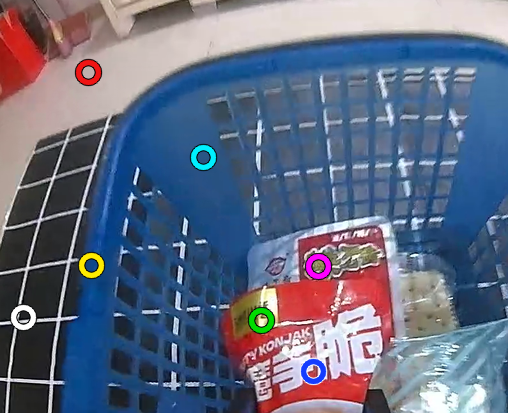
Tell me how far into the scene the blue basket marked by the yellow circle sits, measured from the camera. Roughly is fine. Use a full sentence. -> Measured from the camera, the blue basket marked by the yellow circle is 11 centimeters away.
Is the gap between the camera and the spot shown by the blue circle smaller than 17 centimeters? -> yes
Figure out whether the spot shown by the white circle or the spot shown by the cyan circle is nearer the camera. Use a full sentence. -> Depth-wise, of the spot shown by the cyan circle and the spot shown by the white circle, the nearer is the spot shown by the cyan circle.
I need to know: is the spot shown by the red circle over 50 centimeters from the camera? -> yes
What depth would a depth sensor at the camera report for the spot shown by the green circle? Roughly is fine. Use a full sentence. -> The distance from the camera to the spot shown by the green circle is 12 centimeters.
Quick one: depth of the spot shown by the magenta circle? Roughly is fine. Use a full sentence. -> Looking through the camera, the spot shown by the magenta circle is about 20 centimeters away.
